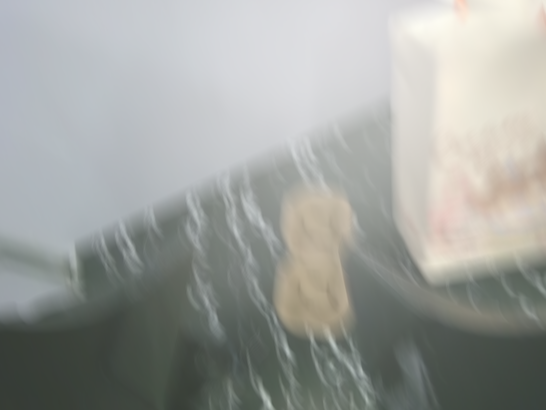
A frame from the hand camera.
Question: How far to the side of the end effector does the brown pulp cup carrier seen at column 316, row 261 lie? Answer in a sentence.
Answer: The lateral move that lines the hand up with the brown pulp cup carrier seen at column 316, row 261 is 63 millimetres to the right.

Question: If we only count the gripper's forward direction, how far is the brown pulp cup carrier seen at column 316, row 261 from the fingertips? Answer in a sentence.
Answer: The remaining forward travel before the fingers are even with the brown pulp cup carrier seen at column 316, row 261 is 178 millimetres.

